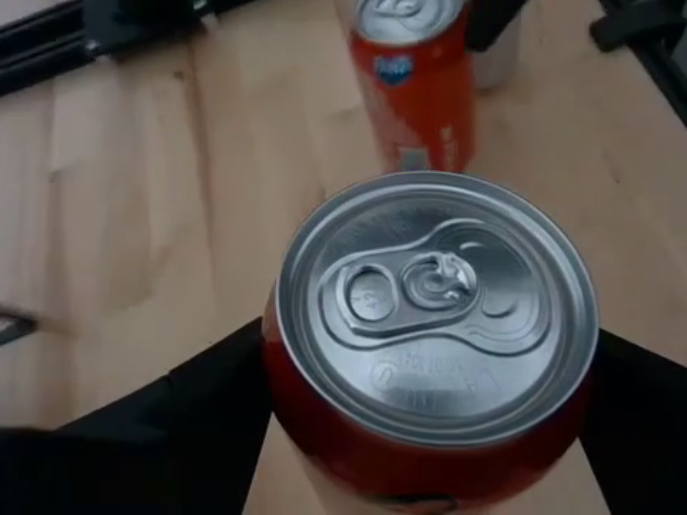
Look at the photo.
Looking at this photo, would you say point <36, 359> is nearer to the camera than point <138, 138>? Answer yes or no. yes
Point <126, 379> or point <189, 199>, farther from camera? point <189, 199>
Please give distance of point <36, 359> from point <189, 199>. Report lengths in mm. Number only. 159
